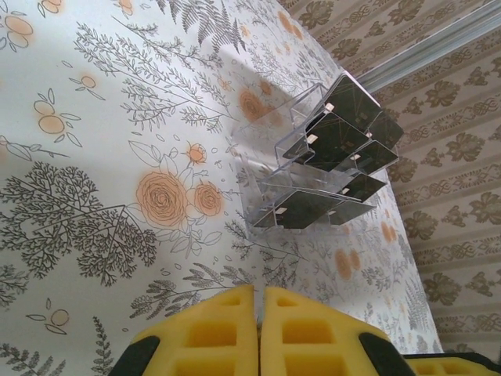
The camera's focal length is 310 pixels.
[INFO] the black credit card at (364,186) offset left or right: 12.5 cm right
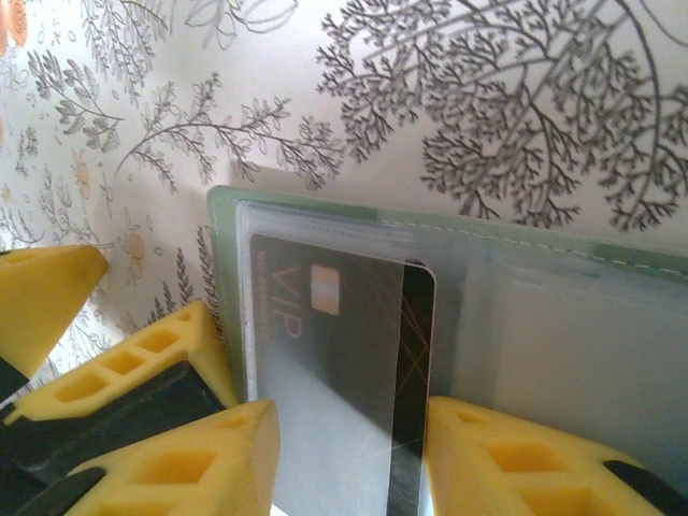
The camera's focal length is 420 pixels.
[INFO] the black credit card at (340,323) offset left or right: 0.3 cm left
